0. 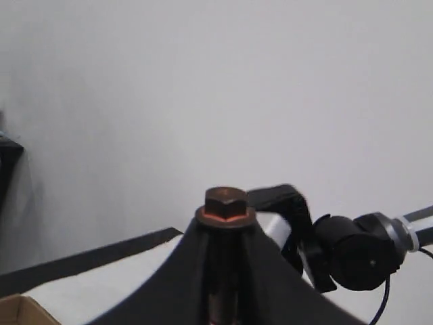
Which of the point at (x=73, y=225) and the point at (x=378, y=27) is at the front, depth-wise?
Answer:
The point at (x=378, y=27) is nearer.
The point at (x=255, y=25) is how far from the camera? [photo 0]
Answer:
80.1 centimetres from the camera.
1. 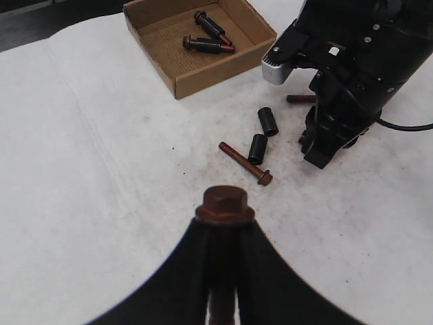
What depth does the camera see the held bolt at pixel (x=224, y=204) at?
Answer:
I'd say 10.3 centimetres.
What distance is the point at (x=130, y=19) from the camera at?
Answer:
47.7 centimetres or so.
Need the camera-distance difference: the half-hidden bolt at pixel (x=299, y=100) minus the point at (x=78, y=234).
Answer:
9.8 centimetres farther.
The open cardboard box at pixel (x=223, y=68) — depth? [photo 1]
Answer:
Maybe 42.9 centimetres.
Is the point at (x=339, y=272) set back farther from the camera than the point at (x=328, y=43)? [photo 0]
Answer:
No.
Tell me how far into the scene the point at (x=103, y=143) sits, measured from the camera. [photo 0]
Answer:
Approximately 110.5 centimetres.
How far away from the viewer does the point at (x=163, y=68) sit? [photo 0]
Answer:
Depth: 95.2 centimetres.
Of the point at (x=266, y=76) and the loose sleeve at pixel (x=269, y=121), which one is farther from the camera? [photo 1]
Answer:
It's the loose sleeve at pixel (x=269, y=121).
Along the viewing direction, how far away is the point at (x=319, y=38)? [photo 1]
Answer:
About 28.6 centimetres from the camera.
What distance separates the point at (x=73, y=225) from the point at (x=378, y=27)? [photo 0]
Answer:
It's about 108.6 centimetres.
